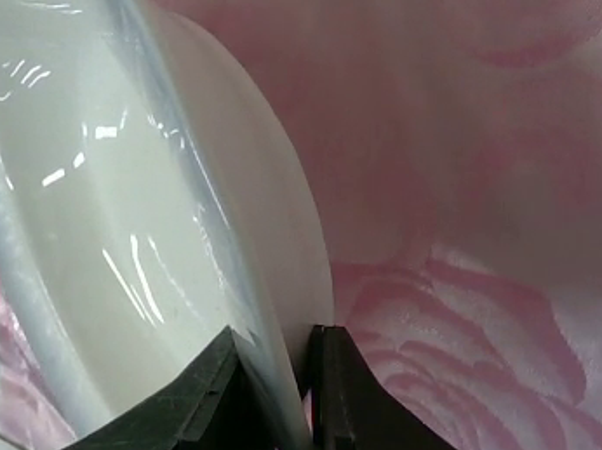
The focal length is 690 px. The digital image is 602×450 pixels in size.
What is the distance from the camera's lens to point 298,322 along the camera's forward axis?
5.23 inches

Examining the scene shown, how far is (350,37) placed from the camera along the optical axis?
16.5cm

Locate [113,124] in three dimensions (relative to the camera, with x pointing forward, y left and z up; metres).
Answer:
(0.207, 0.056, 0.030)

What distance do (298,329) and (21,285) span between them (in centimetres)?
15.3

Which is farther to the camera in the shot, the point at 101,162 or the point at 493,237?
the point at 101,162

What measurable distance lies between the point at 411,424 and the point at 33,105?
0.173m

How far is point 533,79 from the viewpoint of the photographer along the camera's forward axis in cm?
13.7

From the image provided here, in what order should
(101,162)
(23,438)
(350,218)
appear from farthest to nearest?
(23,438), (101,162), (350,218)

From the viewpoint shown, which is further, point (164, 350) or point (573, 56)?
point (164, 350)

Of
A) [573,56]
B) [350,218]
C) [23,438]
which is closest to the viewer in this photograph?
[573,56]

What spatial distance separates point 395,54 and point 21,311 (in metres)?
0.171

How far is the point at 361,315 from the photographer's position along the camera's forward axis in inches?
7.70

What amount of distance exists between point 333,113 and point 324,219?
3.1cm

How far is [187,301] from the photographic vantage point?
221mm

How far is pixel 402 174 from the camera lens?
0.553ft

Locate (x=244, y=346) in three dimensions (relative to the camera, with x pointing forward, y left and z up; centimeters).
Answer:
(12.2, 1.0, -2.2)

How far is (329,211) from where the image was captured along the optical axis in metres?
0.191

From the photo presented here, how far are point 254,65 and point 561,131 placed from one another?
90 millimetres

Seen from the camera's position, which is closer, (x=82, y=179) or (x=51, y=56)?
(x=51, y=56)

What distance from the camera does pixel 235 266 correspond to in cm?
11.2

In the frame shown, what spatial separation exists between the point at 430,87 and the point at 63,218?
0.469 feet

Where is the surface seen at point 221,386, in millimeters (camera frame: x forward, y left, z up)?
(104, 12, -25)

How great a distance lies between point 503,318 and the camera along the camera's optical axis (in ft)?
0.528
